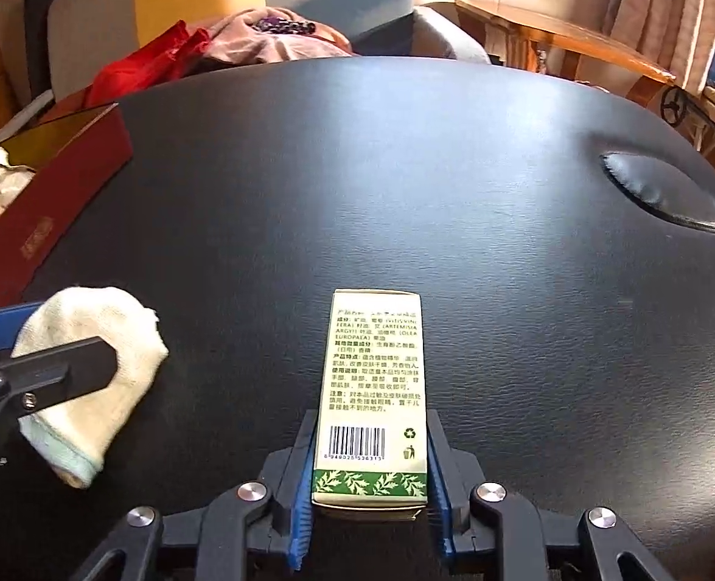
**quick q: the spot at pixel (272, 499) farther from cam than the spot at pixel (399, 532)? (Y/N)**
N

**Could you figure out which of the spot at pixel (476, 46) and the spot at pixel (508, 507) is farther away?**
the spot at pixel (476, 46)

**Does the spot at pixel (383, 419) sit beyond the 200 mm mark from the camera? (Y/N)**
N

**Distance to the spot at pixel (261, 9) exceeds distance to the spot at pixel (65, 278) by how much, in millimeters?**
392 mm

